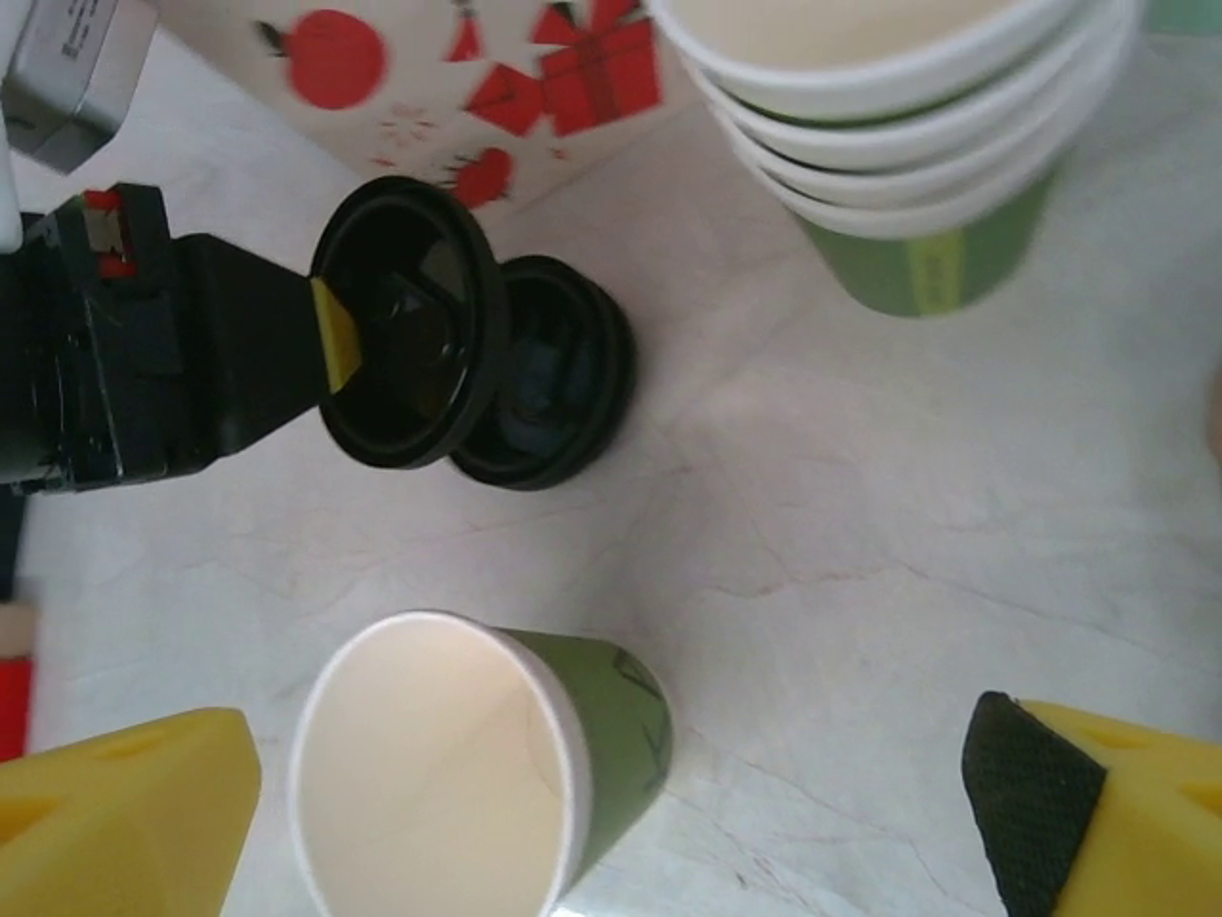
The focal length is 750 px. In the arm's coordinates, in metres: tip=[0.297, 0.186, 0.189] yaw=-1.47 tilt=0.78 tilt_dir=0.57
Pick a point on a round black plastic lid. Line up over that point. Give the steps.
Round black plastic lid: pixel (411, 321)
Spot straight below the gripper: (833, 670)
Offset right in the image ≈ -0.107 m
Offset up in the image ≈ 0.110 m
Image right, in the arm's axes = (cos(yaw), sin(yaw)) = (cos(-1.47), sin(-1.47)) = (0.101, -0.995)
Image up, in the arm's axes = (-sin(yaw), cos(yaw)) = (0.995, 0.101)
Move = offset right · image right + offset up · image up = -0.107 · (0.101, -0.995) + 0.110 · (0.995, 0.101) = (0.099, 0.118) m
New position = tip + move = (0.297, 0.186) + (0.099, 0.118) = (0.396, 0.304) m
Length of the move = √(0.099² + 0.118²) = 0.154 m
Lined up to begin with (within 0.02 m)? 0.154 ≥ 0.02, so no
